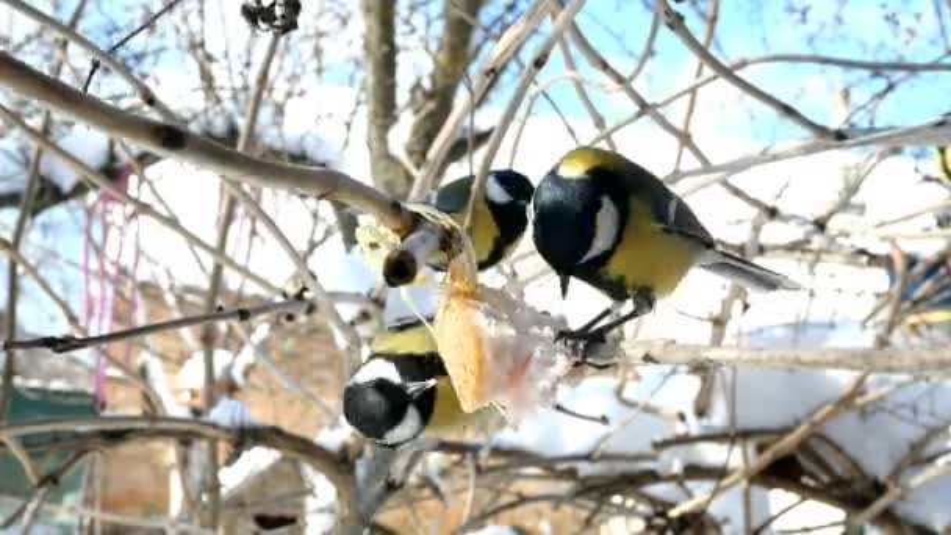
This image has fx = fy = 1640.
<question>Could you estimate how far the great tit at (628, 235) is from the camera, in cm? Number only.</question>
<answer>62.6</answer>
